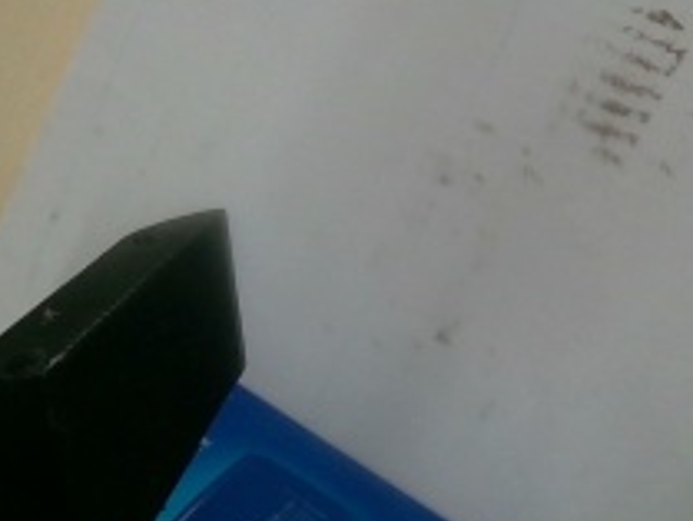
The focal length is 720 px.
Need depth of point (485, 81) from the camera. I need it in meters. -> 0.331 meters.
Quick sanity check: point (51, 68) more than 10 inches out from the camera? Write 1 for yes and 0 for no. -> 1
